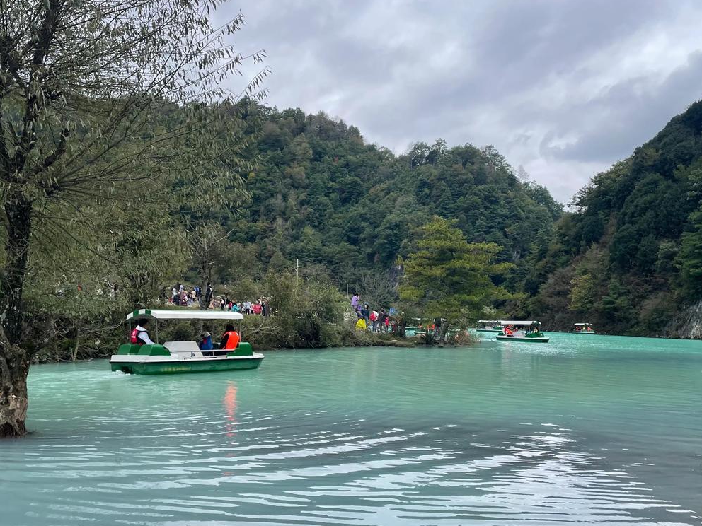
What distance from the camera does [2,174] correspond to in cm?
850

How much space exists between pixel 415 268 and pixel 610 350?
1322 cm

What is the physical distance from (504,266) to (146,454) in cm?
3975

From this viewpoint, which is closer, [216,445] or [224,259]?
[216,445]

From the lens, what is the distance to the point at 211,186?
9.44 meters

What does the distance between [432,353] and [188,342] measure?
55.9 ft

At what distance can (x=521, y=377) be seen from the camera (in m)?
21.6

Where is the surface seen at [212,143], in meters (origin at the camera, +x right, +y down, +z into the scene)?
(-1.90, -1.63, 9.34)

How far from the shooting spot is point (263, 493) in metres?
6.57

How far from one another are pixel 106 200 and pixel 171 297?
87.7 feet

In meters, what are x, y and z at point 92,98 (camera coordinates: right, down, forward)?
(-3.68, -2.33, 9.67)

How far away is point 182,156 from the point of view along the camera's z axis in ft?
30.5

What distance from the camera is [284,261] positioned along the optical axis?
76.6m

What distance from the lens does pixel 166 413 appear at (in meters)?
12.4

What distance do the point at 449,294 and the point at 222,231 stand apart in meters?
16.5

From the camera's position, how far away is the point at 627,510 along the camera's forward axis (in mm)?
6301

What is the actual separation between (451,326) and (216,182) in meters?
35.4

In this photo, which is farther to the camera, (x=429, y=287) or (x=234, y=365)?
(x=429, y=287)

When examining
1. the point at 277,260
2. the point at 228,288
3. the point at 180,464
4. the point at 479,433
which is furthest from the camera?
the point at 277,260

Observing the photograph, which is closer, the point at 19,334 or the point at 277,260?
the point at 19,334

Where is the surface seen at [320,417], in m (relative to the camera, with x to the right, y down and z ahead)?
(-0.56, 2.82, 12.17)

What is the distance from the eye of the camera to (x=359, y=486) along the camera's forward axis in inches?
275

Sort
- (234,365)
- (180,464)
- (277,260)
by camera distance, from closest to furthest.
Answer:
(180,464) → (234,365) → (277,260)
